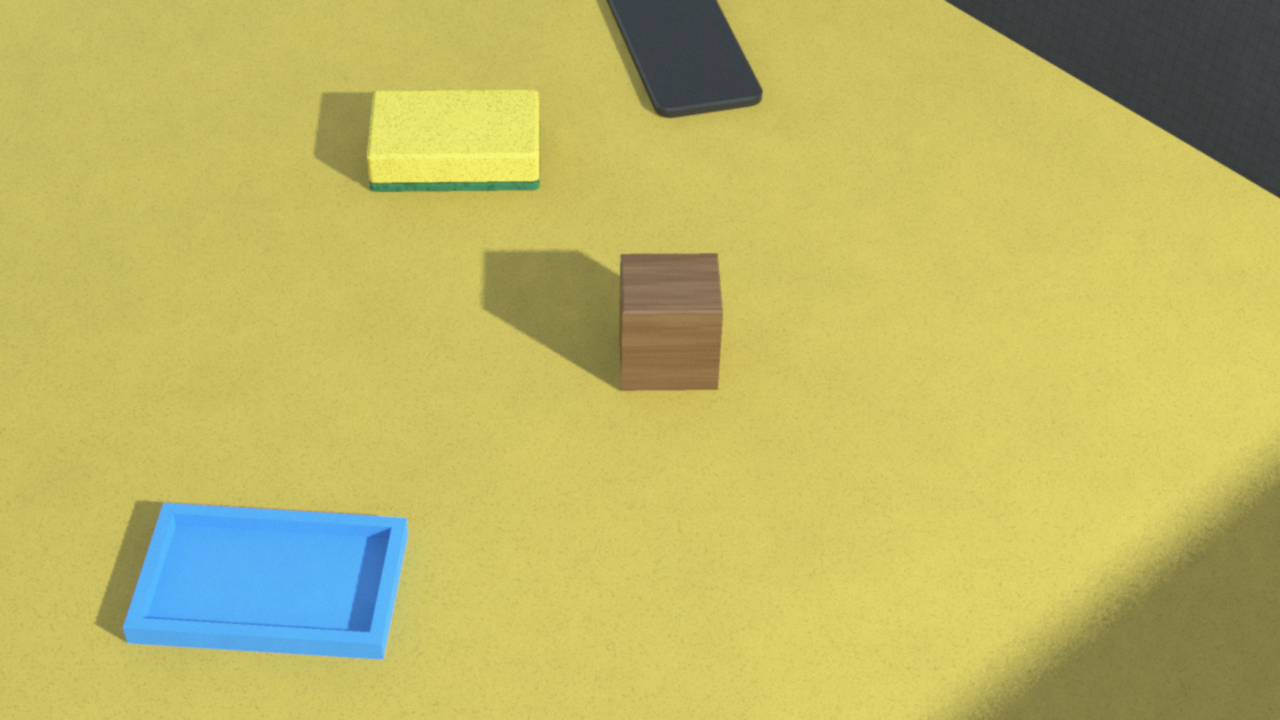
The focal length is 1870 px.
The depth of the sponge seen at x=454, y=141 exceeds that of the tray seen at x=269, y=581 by 20.0 cm.
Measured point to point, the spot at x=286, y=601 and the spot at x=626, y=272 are 23.9 cm apart.
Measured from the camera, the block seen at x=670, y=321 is 94.3 cm away.
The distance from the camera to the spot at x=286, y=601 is 87.2 cm.
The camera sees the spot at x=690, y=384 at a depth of 97.5 cm.
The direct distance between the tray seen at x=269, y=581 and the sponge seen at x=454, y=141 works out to 31.2 cm.
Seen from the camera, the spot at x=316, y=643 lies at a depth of 84.8 cm.
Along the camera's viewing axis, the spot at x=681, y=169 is 110.9 cm out.
